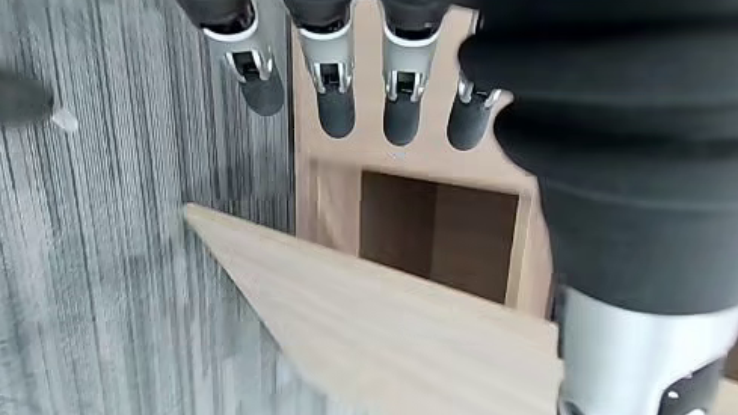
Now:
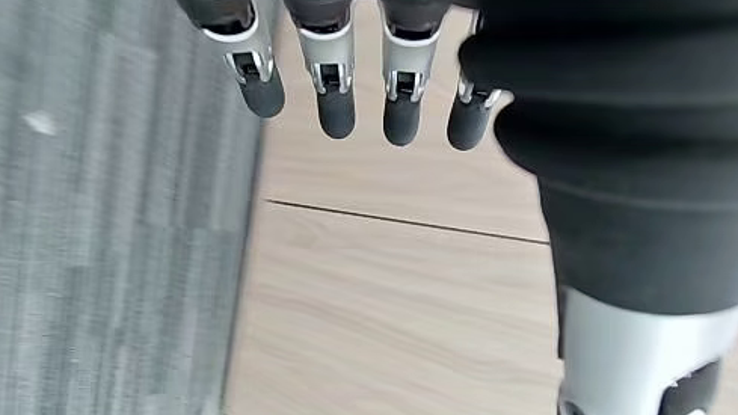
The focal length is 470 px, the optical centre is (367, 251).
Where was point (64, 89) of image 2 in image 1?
[81, 81]
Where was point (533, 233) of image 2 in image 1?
hidden
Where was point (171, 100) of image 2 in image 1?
[192, 66]
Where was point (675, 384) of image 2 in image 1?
on the gripper
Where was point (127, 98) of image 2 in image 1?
[147, 75]
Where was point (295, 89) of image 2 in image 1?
hidden
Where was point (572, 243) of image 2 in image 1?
on the gripper
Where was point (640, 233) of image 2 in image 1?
on the gripper
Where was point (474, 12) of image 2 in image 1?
on the gripper
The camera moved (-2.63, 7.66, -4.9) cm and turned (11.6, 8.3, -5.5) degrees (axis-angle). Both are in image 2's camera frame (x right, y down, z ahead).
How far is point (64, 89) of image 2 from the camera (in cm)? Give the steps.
Match in image 1: (81, 81)
Lens distortion: small
Without the rotation = (81, 81) rotated by (-11.6, -8.3, 5.5) degrees = (14, 141)
Disparity in y = 141 − 89 = 52 px
Pixels from centre = 141 − 251 = -110 px
Depth = (focal length × move down − pixels from centre × move ahead) ÷ disparity = (470 × 7.66 − (-110) × (-4.9)) ÷ 52 = (3600.2 − 539) ÷ 52 = 3061.2 ÷ 52 = 58.9 cm
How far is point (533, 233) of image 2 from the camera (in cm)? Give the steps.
Match in image 1: hidden, so can't triangulate
Depth by eye ≈ 52.8 cm
